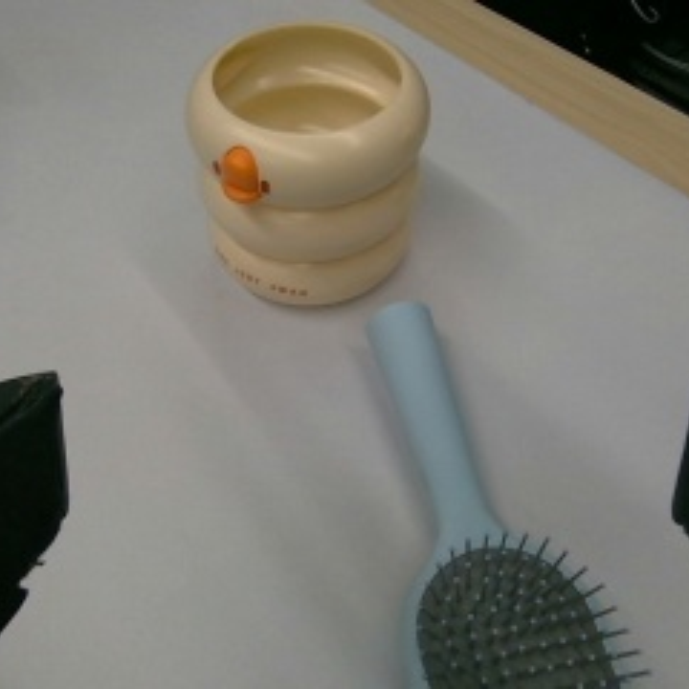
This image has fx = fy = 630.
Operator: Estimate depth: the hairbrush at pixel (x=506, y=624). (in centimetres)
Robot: About 20.7 centimetres from the camera.
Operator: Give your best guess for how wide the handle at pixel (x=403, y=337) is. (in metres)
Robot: 0.022 metres wide.
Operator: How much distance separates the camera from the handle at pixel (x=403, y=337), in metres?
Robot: Close to 0.272 metres.
